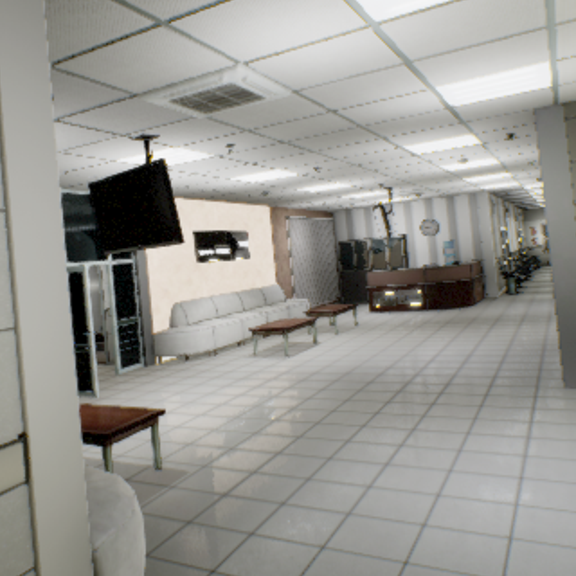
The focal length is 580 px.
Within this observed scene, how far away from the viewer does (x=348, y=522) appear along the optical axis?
4069 mm

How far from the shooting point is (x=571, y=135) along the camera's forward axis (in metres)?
7.05

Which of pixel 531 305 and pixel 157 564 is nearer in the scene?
pixel 157 564

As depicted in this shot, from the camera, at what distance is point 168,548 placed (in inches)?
149

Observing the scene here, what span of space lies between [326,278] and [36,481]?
17.4 metres

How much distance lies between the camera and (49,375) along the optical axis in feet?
7.79

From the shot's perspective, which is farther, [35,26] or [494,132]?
[494,132]

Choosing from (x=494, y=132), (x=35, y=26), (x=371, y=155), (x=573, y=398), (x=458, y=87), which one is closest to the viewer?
(x=35, y=26)

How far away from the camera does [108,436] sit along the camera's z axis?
456 cm

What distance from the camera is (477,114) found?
7.08 meters

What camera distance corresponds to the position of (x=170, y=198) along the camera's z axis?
5.50 meters

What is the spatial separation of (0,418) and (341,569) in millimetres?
2212

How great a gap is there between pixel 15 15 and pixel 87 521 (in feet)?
7.37

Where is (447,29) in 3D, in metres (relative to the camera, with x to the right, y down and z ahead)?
(1.09, -1.82, 4.11)

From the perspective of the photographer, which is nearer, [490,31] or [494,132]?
[490,31]

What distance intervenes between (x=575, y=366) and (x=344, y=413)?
8.99ft

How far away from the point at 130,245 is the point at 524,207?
3002 cm

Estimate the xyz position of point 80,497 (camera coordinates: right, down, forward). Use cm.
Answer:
(-93, 92, 251)

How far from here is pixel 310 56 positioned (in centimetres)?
427

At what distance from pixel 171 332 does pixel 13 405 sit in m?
8.74

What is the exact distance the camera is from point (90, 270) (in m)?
13.9

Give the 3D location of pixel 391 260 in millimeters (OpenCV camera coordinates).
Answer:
(3271, -986, 19624)

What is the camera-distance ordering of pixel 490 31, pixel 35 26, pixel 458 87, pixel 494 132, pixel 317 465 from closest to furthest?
pixel 35 26, pixel 490 31, pixel 317 465, pixel 458 87, pixel 494 132
